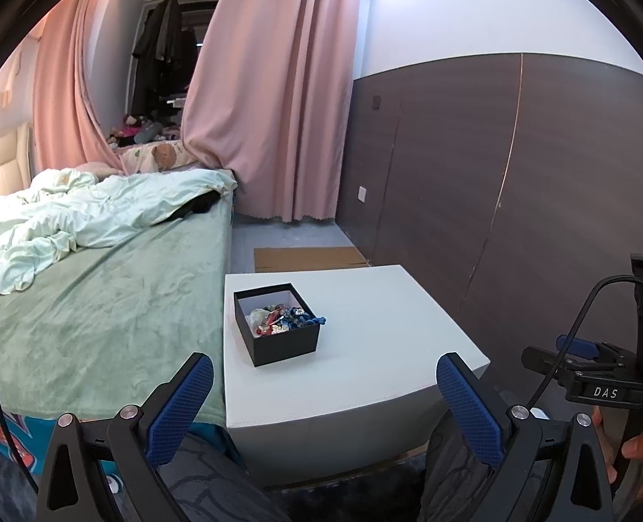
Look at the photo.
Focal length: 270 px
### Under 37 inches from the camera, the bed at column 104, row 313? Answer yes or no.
yes

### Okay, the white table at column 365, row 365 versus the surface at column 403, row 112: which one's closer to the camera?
the white table at column 365, row 365

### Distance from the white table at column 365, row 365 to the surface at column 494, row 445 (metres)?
0.346 metres

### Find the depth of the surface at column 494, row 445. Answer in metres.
0.055 metres

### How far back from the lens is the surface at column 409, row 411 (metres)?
0.364 metres

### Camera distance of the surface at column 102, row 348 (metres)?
0.319 metres

